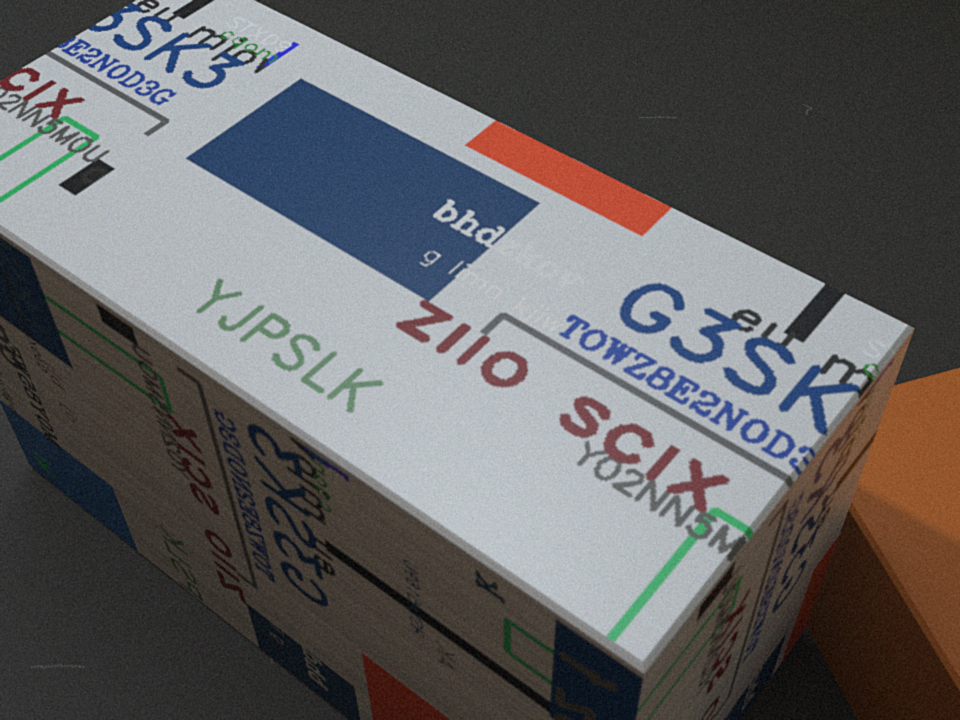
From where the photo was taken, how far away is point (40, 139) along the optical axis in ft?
0.681

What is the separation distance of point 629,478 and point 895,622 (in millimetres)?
73

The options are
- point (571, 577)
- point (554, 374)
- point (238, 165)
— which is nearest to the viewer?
point (571, 577)

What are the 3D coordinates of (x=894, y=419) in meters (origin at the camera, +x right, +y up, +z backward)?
(0.074, -0.011, -0.227)

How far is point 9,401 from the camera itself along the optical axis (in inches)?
9.88

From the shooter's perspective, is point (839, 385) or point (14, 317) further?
point (14, 317)

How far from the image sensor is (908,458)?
22.1 cm

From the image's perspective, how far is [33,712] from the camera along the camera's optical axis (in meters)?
0.236

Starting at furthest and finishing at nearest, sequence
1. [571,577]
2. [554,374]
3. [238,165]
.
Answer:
[238,165], [554,374], [571,577]

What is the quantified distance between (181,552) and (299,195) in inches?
3.07

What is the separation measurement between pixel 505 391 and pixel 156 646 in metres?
0.110

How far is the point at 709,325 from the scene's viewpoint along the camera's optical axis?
0.179 m

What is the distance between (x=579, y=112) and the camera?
34.9 cm

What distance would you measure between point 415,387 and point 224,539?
2.42 inches

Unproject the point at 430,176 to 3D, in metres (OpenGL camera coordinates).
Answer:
(-0.008, 0.029, -0.201)

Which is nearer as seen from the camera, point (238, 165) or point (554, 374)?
point (554, 374)

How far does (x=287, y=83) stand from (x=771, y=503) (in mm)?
110

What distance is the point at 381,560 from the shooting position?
0.577ft

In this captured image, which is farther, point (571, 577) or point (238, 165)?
point (238, 165)

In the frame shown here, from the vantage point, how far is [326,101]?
0.213 m

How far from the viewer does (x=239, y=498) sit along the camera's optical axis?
0.198 meters

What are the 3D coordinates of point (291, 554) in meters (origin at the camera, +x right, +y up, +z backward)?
(-0.029, -0.030, -0.199)
